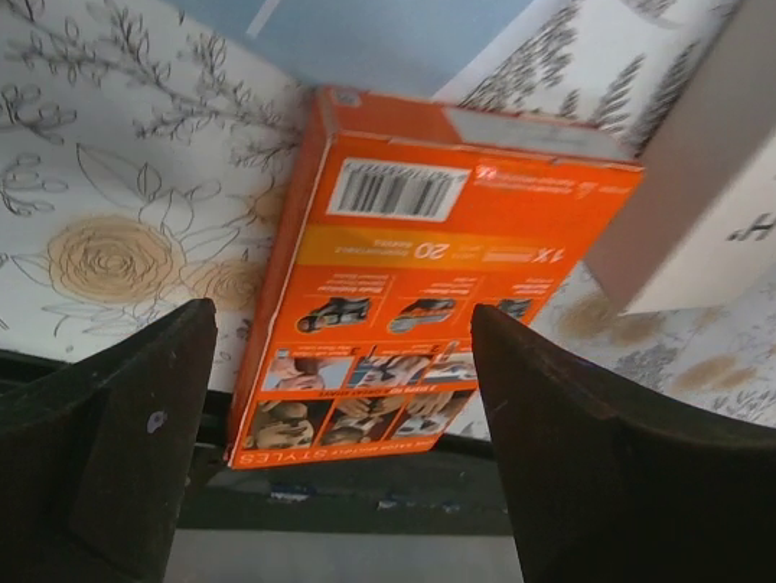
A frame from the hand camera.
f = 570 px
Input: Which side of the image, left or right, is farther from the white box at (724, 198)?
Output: left
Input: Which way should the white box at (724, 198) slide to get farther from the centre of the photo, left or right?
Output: right
